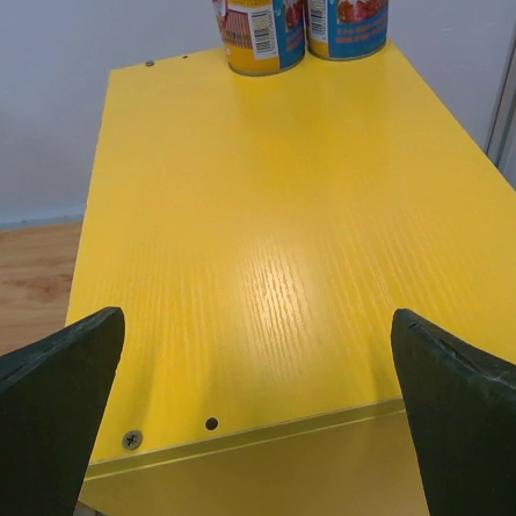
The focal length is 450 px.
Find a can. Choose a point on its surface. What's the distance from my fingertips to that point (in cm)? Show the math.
Where the fingertips would meet: pixel (255, 320), depth ≈ 14.9 cm
Can: pixel (259, 17), depth ≈ 31.8 cm
Forward = object depth - fingertip depth = 31.8 - 14.9 = 16.9 cm
Right of the fingertips ≈ -0.5 cm
Down from the fingertips ≈ -19.2 cm
Distance = √(forward² + right² + down²) = √(16.9² + (-0.5)² + (-19.2)²) = 25.6 cm
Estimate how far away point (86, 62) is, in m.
0.63
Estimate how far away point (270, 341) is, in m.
0.20
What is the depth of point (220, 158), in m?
0.29
